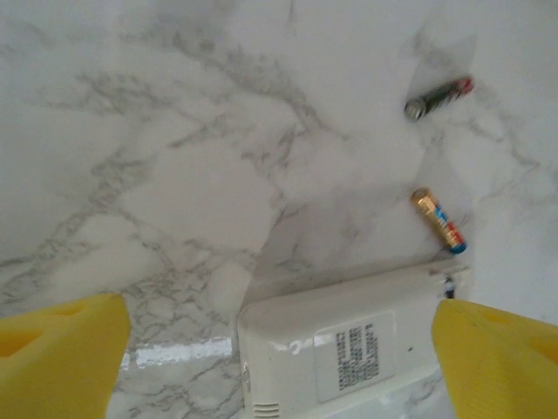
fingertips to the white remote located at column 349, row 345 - 6.2cm.
